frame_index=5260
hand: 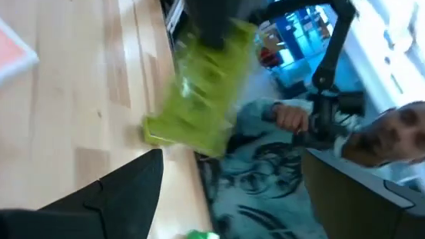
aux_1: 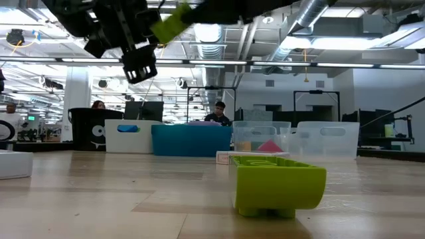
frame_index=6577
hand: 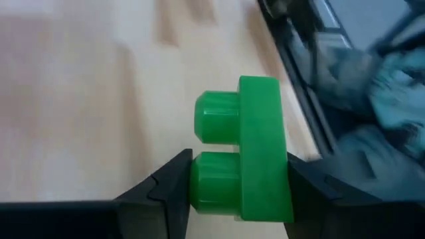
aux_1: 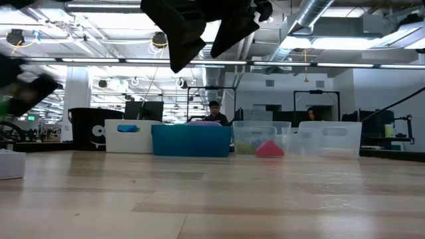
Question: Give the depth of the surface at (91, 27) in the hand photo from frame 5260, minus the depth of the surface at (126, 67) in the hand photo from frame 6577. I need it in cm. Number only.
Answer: 21.7

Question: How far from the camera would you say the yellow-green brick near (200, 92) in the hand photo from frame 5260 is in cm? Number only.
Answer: 12.0

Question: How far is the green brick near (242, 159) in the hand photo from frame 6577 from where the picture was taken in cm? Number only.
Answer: 8.6

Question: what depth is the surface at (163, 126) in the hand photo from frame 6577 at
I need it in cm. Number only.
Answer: 14.4

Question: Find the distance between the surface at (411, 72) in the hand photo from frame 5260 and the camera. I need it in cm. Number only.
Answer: 347.5

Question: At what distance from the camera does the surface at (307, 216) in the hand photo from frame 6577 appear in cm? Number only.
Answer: 7.0

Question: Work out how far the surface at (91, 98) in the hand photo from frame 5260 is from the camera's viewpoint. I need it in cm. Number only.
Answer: 31.8

